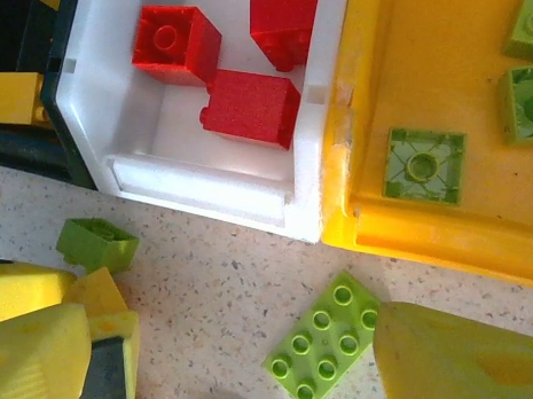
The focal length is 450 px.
Keeping the gripper fixed, to line up with it the yellow bin near (352, 165) would have to be pushed in this view to the left.
direction to move the yellow bin near (352, 165) to reach the white bin near (200, 192), left or right: left
